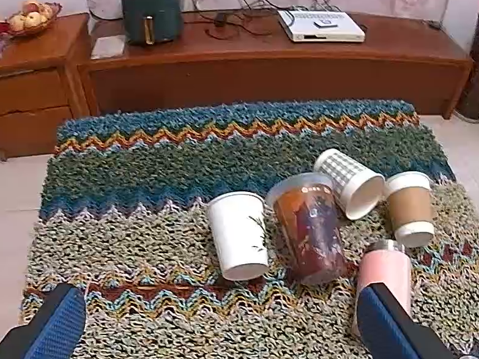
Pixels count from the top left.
To keep a napkin apart from the wooden sideboard @ (x=44, y=81), which side of the photo, right or left, should it be placed on? Right.
Bucketing x into two bins where bin 0 is the left half, which does the part of the wooden sideboard @ (x=44, y=81) fall in, column 0 or column 1? Column 0.
